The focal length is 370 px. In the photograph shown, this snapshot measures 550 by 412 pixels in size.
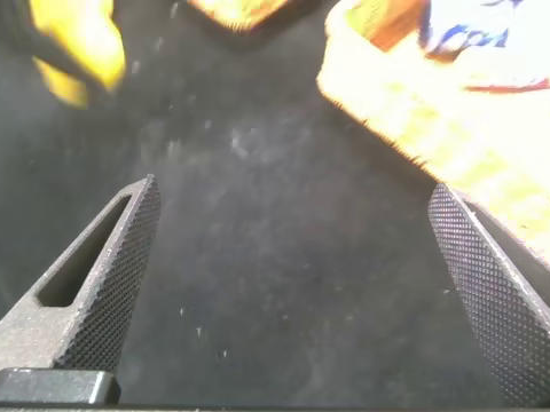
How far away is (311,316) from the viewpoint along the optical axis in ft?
0.885

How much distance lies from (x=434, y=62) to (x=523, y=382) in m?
0.348

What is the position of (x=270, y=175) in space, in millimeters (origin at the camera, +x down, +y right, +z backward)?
(-26, -4, -318)

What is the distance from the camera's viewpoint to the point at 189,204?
306 millimetres

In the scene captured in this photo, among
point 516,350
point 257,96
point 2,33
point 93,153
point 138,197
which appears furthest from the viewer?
point 2,33

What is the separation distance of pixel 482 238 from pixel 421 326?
0.612 ft

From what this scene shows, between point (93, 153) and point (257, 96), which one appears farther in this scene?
point (257, 96)

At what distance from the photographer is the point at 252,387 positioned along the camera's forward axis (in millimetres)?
249

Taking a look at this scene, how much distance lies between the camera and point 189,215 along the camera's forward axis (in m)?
0.301

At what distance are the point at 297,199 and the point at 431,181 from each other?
0.115 m

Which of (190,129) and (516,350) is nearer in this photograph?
(516,350)

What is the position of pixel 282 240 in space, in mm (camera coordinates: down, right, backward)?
(28, 6, -294)

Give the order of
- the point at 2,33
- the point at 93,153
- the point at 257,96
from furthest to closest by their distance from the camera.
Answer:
1. the point at 2,33
2. the point at 257,96
3. the point at 93,153

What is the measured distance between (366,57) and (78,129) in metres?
0.257

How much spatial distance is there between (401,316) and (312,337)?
0.220 feet

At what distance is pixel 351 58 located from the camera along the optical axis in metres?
0.299

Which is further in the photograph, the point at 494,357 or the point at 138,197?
the point at 138,197

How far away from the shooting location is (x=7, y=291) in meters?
0.272

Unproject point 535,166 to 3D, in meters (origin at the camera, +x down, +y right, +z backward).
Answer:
(-0.026, 0.172, -0.247)

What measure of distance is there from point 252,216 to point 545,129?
234 millimetres

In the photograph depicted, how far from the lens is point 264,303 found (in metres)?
0.273

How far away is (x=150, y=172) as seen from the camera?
1.043 ft

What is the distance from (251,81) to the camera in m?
0.361
